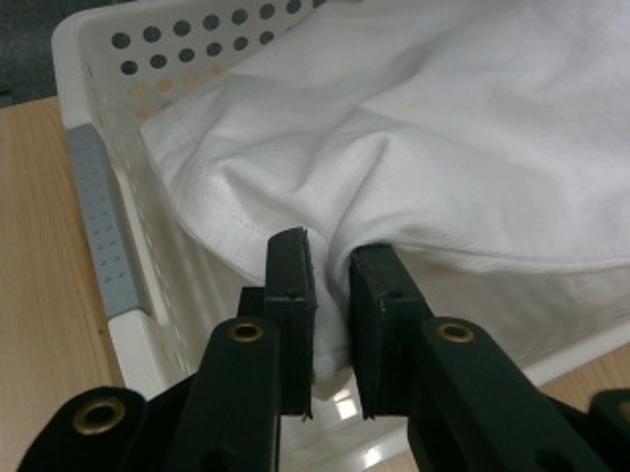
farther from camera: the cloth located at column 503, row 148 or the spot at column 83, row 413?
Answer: the cloth located at column 503, row 148
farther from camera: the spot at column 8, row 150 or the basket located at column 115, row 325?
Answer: the spot at column 8, row 150
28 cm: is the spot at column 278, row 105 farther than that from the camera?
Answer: no
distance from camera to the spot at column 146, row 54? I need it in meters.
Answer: 0.208 m
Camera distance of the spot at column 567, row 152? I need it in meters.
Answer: 0.119 m
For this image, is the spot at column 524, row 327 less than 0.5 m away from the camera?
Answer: yes
